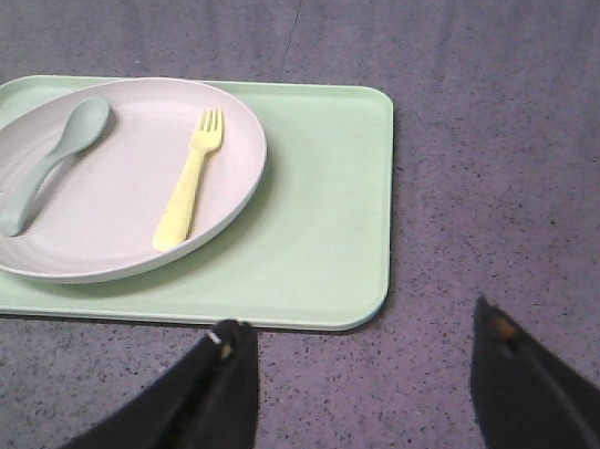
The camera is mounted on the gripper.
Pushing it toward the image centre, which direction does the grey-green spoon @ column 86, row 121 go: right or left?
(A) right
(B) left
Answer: (A)
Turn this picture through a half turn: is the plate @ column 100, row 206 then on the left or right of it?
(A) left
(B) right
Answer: (B)
